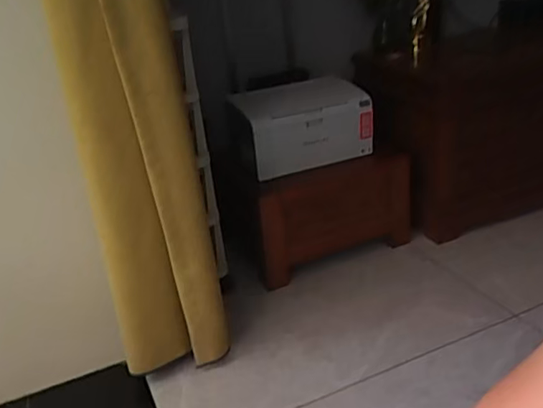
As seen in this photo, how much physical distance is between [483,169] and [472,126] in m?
0.131

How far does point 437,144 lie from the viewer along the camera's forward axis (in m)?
1.616

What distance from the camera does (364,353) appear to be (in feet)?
3.902

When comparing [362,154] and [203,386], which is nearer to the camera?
[203,386]

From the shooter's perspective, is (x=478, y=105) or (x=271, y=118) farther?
(x=478, y=105)

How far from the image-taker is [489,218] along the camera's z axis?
1.663 meters

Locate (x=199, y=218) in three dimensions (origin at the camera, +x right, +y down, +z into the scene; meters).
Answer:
(-0.154, 0.031, 1.185)

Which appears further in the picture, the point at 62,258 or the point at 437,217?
the point at 437,217

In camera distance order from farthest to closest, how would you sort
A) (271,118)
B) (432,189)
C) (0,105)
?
(432,189)
(271,118)
(0,105)

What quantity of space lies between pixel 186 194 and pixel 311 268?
1.740ft

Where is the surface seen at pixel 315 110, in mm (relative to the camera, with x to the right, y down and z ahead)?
(111, -237, 1413)

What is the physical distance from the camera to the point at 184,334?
1232mm

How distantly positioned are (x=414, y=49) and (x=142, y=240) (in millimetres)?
987

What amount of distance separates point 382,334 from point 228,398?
0.377m

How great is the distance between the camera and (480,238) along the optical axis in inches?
63.68

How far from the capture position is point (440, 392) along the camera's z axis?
43.25 inches

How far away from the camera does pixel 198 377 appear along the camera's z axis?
1185 millimetres

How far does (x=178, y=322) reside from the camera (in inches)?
48.50

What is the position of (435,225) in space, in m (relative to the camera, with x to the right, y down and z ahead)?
(0.476, 0.063, 1.614)

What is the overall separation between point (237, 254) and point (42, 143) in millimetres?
549

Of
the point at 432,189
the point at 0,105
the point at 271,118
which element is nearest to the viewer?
the point at 0,105

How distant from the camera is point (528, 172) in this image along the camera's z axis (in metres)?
1.722

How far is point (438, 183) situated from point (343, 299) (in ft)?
1.564
